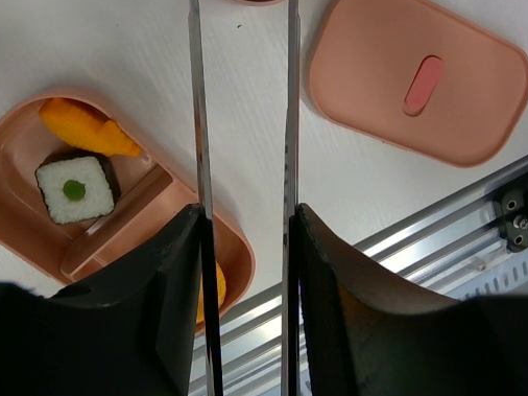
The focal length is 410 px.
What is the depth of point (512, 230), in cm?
36.9
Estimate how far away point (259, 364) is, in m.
0.364
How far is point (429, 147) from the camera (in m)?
0.327
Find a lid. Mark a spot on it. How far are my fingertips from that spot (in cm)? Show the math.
Where the fingertips would meet: pixel (246, 214), depth ~ 14.9 cm
Lid: pixel (404, 72), depth ~ 30.0 cm
Ahead = object depth - fingertip depth = 30.0 - 14.9 = 15.1 cm
Right of the fingertips ~ 11.7 cm
Down from the fingertips ~ -8.5 cm
Straight-line distance = sqrt(ahead**2 + right**2 + down**2) = sqrt(15.1**2 + 11.7**2 + (-8.5)**2) = 20.9 cm
